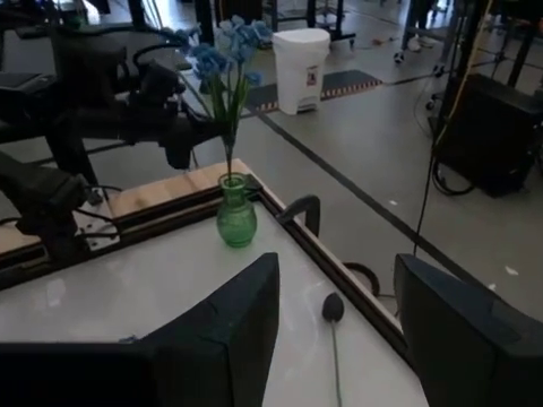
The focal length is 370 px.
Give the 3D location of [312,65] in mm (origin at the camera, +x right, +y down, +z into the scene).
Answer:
(335, -1105, 2924)

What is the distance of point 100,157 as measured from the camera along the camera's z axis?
2537mm

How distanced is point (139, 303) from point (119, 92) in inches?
12.50

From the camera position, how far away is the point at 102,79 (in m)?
0.455

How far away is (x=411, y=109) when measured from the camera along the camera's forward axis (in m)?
3.184

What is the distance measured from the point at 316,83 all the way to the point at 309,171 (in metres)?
1.025

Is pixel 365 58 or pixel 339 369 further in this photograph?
pixel 365 58

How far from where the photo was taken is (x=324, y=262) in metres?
0.640

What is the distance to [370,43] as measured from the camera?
4.891 metres

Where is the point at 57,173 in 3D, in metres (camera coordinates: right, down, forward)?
(-0.325, -0.046, 0.591)

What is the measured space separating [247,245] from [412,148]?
2278 mm

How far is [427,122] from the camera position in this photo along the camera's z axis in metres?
2.974

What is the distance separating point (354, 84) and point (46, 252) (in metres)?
3.494

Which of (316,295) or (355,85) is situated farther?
(355,85)

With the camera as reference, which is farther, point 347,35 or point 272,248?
point 347,35

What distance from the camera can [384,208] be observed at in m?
2.087

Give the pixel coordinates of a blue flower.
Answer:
(223, 51)

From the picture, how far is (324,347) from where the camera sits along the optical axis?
1.715 ft

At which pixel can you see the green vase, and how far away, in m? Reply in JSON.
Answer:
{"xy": [233, 215], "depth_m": 0.646}
